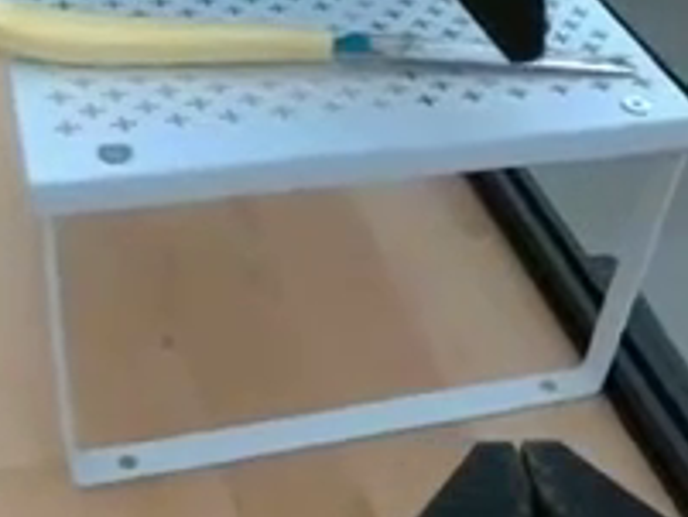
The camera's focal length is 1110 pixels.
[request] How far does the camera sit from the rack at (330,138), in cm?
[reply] The rack at (330,138) sits about 34 centimetres away.
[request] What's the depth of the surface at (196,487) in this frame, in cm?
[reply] Estimated at 40 centimetres.
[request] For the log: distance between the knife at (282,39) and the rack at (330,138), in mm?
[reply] About 43 millimetres apart.
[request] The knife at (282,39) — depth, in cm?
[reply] Approximately 36 centimetres.
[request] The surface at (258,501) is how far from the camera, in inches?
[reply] It's roughly 16 inches from the lens.
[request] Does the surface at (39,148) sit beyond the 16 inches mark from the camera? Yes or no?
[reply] no
